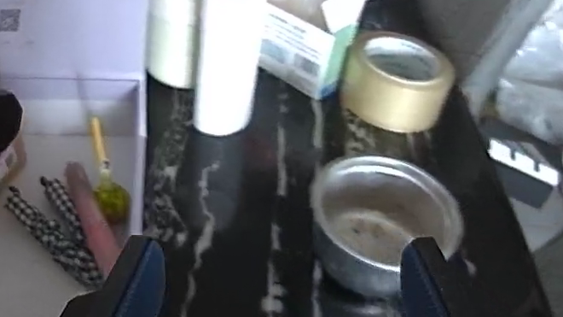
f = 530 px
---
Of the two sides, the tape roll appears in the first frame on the right.
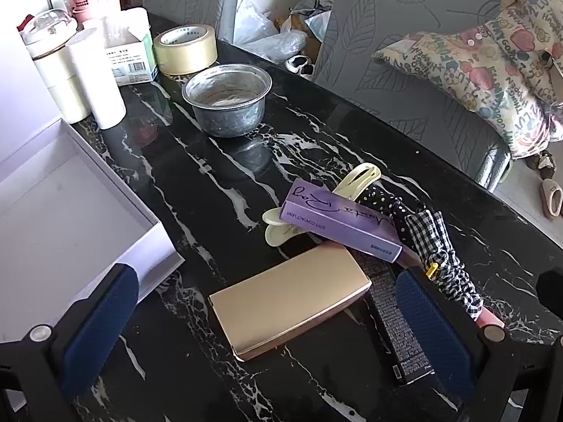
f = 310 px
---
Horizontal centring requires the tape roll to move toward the right.
